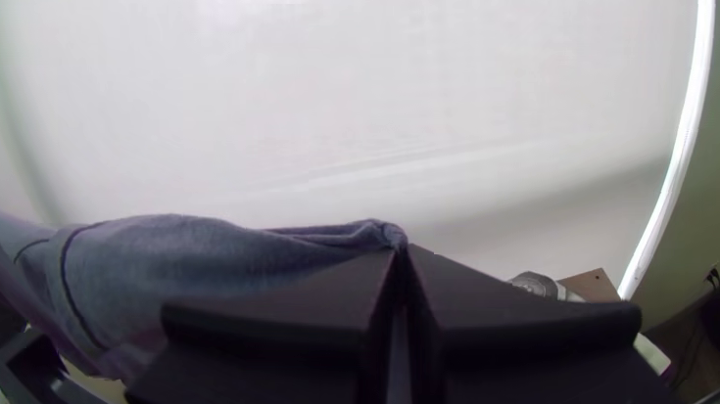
- What distance is the spot at (160,122) from the camera at, in metres? Reply in plain English.
- By my estimate, the spot at (160,122) is 0.423 m from the camera.
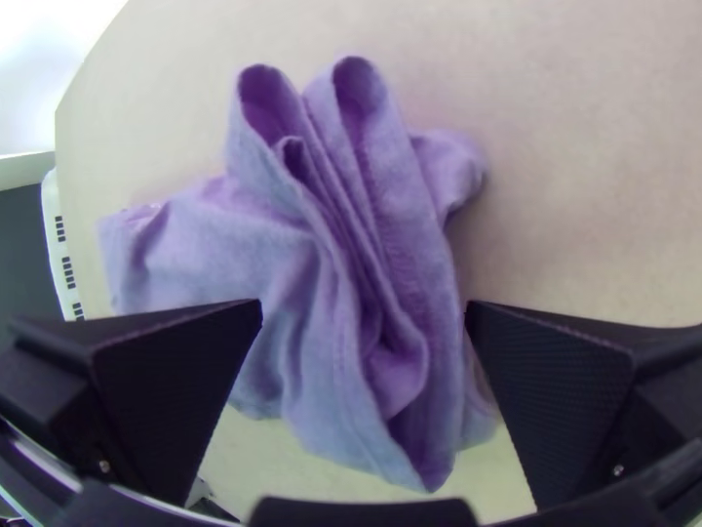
- What distance is the spot at (309,73) from the camera at, in metres? Reply in plain English.
- By my estimate, the spot at (309,73) is 0.143 m from the camera.
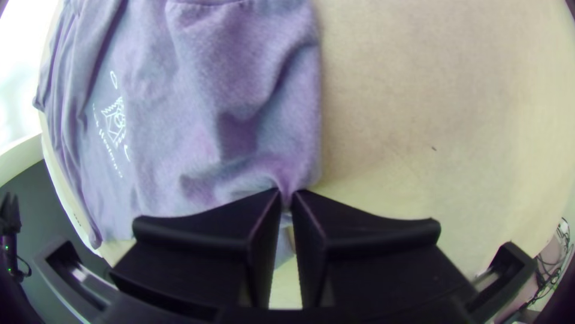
- What distance is the spot at (196,91) from the camera at, in metres? Reply in plain English.
- By my estimate, the spot at (196,91) is 0.089 m from the camera.
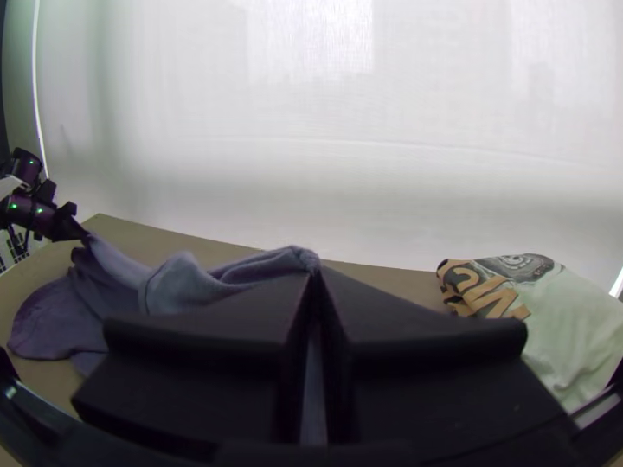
- What distance is the spot at (73,298) from the camera at, in metres? Reply in plain English.
- By my estimate, the spot at (73,298) is 0.367 m from the camera.
